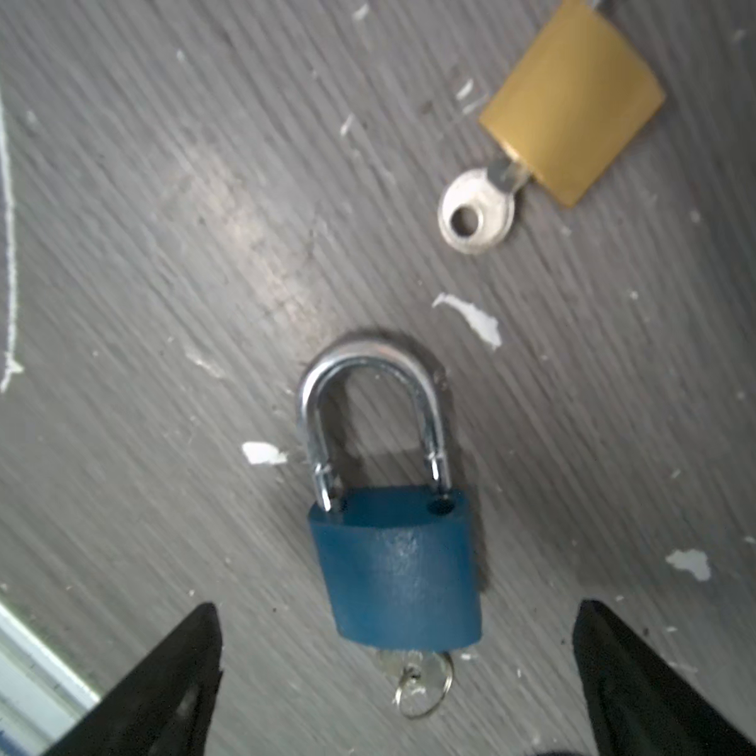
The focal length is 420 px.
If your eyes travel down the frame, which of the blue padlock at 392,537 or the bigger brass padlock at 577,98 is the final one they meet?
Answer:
The blue padlock
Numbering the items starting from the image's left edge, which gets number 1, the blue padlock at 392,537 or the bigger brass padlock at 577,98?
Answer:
The blue padlock
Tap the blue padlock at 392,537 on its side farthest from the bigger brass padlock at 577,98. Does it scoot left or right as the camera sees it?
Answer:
Right
